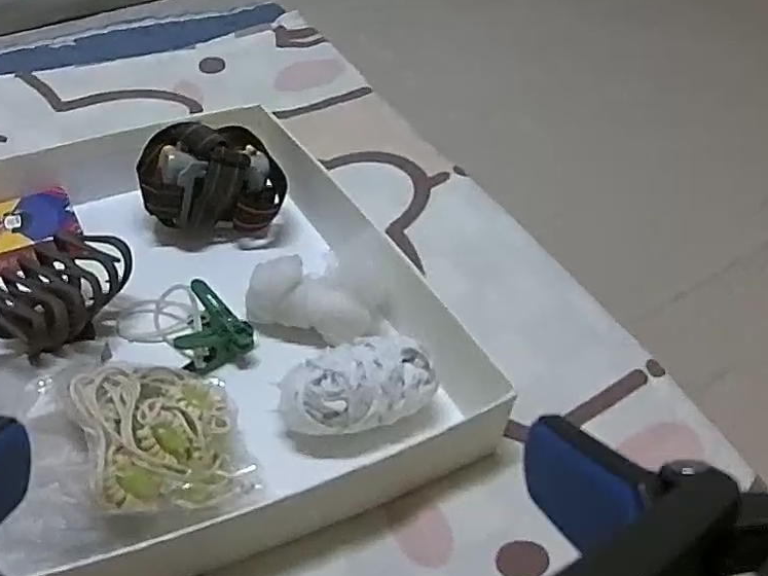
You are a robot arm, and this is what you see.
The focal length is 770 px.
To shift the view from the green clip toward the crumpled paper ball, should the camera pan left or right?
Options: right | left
right
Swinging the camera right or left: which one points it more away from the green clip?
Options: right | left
right
